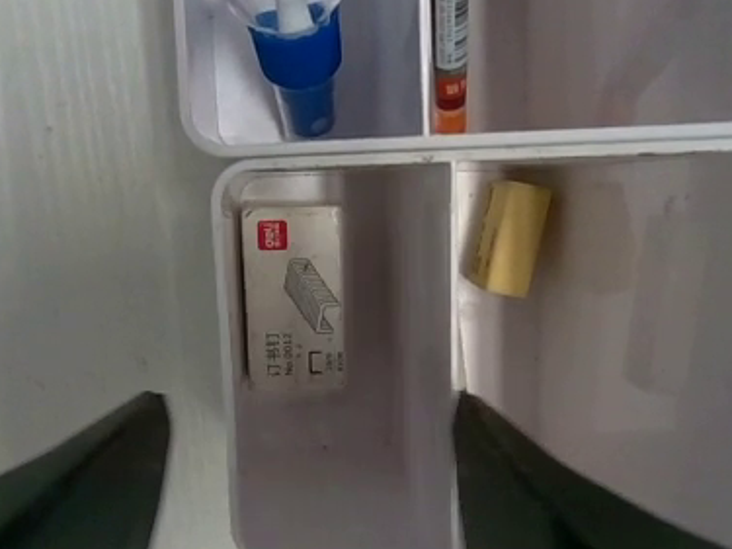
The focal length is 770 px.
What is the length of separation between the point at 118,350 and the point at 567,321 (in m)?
0.137

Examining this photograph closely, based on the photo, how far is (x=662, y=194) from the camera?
0.165 metres

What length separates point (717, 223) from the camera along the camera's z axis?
146 millimetres

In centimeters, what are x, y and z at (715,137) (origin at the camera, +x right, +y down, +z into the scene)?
(5.9, -2.3, 13.2)

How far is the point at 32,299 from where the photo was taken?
0.231m

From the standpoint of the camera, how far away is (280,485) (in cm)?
20.5

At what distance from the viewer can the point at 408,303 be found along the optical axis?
215 mm

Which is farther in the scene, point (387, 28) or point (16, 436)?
point (16, 436)

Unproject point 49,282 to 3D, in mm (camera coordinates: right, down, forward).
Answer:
(-97, 2, 231)

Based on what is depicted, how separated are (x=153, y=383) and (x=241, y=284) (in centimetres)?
4.8

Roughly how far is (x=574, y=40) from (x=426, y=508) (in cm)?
12.3

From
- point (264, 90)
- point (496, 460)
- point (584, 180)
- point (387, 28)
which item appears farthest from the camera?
point (264, 90)

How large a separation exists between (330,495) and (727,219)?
0.121 m

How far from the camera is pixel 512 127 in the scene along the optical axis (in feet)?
0.779

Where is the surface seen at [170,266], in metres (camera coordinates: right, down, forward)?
(-0.060, -0.002, 0.235)

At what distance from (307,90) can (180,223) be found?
0.062m

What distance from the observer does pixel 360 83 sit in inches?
8.29

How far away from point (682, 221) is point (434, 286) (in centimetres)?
5.2

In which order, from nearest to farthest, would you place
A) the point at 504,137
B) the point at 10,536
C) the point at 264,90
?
the point at 10,536 < the point at 504,137 < the point at 264,90

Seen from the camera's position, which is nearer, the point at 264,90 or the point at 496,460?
the point at 496,460

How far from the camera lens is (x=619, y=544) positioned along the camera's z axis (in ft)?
0.252

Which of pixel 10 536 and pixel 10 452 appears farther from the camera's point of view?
pixel 10 452

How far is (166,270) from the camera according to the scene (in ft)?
0.772
